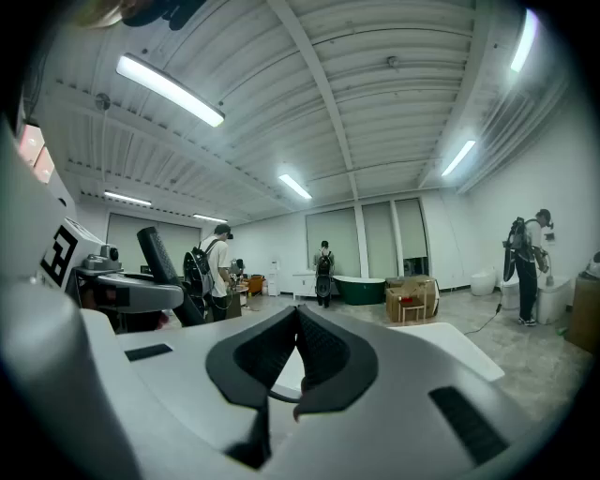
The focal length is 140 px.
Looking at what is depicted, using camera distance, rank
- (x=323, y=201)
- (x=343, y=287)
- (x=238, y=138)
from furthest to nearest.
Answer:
(x=323, y=201)
(x=343, y=287)
(x=238, y=138)

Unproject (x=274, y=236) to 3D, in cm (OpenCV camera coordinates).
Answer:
(-87.8, 1.8, 476.8)

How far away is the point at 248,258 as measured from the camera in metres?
5.095

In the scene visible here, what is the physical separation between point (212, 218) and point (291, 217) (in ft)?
8.263

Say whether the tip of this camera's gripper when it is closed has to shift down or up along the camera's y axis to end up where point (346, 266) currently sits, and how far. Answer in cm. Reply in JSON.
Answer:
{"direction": "down", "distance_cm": 80.1}

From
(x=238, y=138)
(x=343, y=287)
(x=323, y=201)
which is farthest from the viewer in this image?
(x=323, y=201)

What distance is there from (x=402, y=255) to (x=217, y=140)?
14.719 ft

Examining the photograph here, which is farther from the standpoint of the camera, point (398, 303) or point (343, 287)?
point (343, 287)

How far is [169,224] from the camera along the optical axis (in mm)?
4138

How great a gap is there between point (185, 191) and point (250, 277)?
3.224m

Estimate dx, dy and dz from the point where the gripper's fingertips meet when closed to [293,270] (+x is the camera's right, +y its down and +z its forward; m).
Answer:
(-0.183, 1.026, 4.256)

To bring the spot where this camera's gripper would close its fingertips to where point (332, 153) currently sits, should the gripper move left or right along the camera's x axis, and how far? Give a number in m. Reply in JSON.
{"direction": "right", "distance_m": 0.552}

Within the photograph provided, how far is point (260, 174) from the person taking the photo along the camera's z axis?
2.659 meters

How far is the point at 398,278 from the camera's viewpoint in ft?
8.794

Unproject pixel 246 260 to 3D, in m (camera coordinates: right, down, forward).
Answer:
(-2.045, 0.912, 5.140)

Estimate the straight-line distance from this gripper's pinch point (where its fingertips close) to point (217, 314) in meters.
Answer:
1.780

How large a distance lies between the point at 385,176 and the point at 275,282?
4.218 m

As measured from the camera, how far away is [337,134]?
158.4 centimetres

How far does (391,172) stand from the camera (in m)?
2.596

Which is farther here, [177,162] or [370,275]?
[370,275]

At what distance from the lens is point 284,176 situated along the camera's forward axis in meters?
2.233

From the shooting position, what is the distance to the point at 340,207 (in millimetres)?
3985

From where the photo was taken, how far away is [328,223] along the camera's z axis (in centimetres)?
414.3

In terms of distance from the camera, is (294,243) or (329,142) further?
(294,243)

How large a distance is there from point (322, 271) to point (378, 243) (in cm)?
176.8

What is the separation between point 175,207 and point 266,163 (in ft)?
11.866

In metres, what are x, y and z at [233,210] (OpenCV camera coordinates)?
(-2.220, -0.866, 4.466)
